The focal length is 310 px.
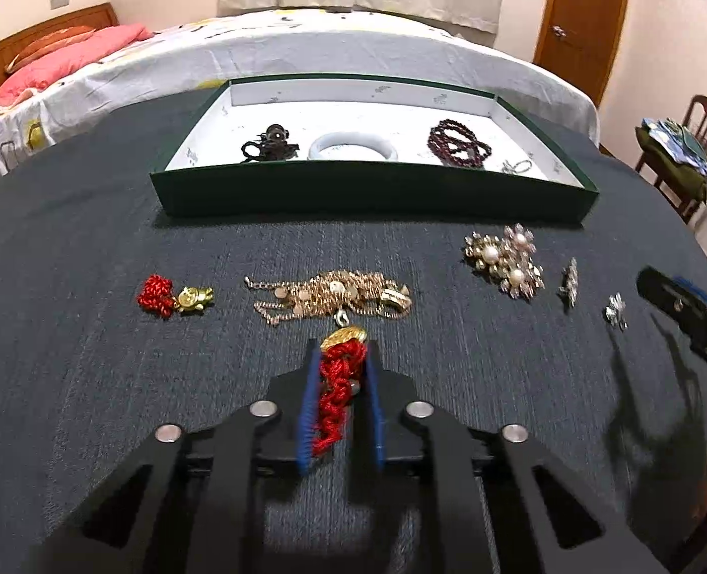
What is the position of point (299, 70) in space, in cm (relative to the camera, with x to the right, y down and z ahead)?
(-9.0, -37.2, 43.5)

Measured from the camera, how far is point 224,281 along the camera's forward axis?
14.8 cm

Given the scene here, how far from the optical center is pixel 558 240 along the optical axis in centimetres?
19.3

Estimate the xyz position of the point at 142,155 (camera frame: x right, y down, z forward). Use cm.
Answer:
(-20.1, -12.4, 22.7)

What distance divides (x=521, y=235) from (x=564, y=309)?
2.07 inches

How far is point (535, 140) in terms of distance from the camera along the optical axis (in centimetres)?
25.7

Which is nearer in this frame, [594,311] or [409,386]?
[409,386]

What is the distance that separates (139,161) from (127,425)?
0.238m

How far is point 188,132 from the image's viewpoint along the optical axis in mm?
196

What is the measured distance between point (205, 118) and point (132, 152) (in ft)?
0.307

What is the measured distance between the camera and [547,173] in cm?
24.7

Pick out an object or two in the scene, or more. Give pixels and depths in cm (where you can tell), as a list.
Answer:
- black charm [270,143]: 20.6 cm
- red tassel [337,381]: 11.1 cm
- tray [372,190]: 17.5 cm
- ring [518,166]
- bangle [353,148]

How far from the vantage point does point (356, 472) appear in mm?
101

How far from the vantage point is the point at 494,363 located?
13.2 centimetres

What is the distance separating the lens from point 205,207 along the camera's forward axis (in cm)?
17.2

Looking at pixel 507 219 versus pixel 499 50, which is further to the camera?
pixel 499 50

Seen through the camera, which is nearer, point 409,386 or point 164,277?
point 409,386

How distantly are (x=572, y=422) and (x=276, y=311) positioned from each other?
0.509 feet
